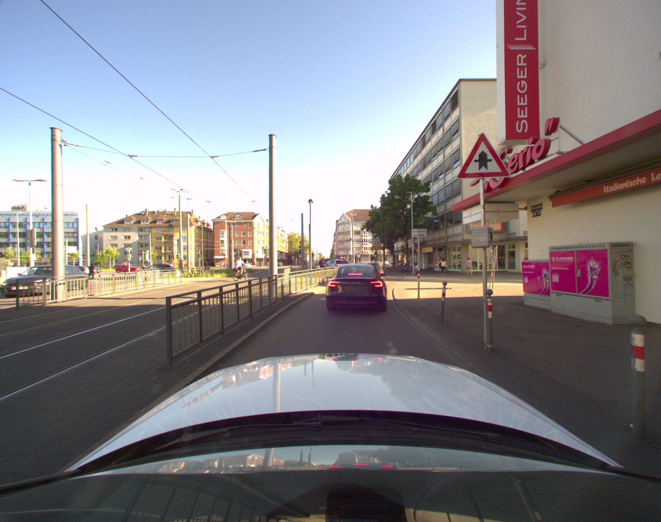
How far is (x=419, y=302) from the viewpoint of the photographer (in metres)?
8.58

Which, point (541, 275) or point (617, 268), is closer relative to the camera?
point (617, 268)

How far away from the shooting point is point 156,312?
720 cm

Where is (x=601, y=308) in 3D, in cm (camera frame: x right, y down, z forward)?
(577, 104, 535)

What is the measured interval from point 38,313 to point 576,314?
1454cm

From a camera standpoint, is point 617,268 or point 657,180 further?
point 617,268

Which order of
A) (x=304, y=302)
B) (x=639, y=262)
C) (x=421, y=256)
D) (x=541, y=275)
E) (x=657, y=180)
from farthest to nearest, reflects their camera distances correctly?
(x=421, y=256)
(x=304, y=302)
(x=541, y=275)
(x=639, y=262)
(x=657, y=180)

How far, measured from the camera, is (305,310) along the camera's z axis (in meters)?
7.63

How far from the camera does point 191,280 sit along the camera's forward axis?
19.6 metres

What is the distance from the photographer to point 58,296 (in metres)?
9.16

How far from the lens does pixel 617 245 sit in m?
5.25

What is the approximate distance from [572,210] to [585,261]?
5.35ft

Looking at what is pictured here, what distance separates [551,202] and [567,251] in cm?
142

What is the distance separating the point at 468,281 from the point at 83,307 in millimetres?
19912

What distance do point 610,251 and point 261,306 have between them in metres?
8.20

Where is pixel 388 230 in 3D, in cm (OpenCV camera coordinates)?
(604, -322, 2797)

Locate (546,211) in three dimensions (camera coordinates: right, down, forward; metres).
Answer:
(6.19, -1.39, 7.25)

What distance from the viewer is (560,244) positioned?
626 centimetres

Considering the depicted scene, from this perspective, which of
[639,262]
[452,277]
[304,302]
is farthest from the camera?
[452,277]

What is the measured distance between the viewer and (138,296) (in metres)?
10.8

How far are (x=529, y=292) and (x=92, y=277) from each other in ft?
52.9

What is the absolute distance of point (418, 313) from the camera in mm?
7071

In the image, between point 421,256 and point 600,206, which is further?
point 421,256
